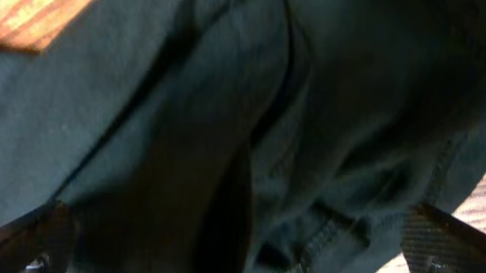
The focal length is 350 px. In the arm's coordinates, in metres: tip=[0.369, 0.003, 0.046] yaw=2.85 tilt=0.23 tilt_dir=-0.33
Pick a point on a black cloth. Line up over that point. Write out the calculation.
Black cloth: pixel (291, 85)
Going straight down, the gripper lands at: (263, 139)
Error right in the picture ≈ 0.009 m
Error up in the picture ≈ 0.020 m
Picture right, in the arm's axes = (cos(yaw), sin(yaw)) = (cos(2.85), sin(2.85)) = (-0.958, 0.287)
Picture up, in the arm's axes = (-sin(yaw), cos(yaw)) = (-0.287, -0.958)
Move = error right × picture right + error up × picture up = 0.009 × (-0.958, 0.287) + 0.020 × (-0.287, -0.958) = (-0.014, -0.017) m
Target = tip + move = (0.369, 0.003) + (-0.014, -0.017) = (0.355, -0.014) m
Length of the move = √((-0.014)² + (-0.017)²) = 0.022 m
Lined up before moving (within 0.02 m)? 0.022 ≥ 0.02, so no
